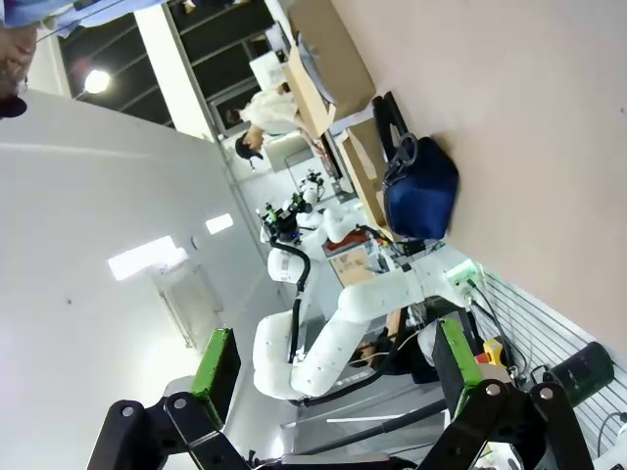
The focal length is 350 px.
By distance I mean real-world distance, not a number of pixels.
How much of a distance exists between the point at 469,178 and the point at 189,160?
184.53 inches

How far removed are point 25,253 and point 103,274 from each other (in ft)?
2.179

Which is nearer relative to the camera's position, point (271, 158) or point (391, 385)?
point (391, 385)

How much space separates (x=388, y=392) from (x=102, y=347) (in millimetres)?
3167

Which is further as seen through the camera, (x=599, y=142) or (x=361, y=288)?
(x=361, y=288)

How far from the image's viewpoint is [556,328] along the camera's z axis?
0.548 metres

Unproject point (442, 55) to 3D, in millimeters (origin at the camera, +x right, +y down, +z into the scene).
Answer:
(132, -193, 318)

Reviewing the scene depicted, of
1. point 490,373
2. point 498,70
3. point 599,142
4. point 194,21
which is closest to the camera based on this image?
point 490,373

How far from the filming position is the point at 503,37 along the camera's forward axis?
0.205 metres

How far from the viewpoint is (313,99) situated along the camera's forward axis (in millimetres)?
886

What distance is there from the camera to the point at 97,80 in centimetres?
377.2

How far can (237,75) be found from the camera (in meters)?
5.399

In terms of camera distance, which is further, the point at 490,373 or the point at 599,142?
the point at 599,142

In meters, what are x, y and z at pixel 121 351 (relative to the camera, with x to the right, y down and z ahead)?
(-1.267, 0.721, 2.049)

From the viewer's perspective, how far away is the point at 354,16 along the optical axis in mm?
528

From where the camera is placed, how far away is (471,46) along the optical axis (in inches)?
10.01

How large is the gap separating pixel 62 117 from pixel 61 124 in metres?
0.085

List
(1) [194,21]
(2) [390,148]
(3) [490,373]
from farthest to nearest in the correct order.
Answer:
(1) [194,21], (2) [390,148], (3) [490,373]

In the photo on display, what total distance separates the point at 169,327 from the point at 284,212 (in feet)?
6.757

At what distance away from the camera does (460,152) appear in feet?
1.295

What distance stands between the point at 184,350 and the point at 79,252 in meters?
1.201

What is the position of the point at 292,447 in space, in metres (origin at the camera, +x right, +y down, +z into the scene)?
(-0.232, 2.218, 3.402)

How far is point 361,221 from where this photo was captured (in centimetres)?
244.9
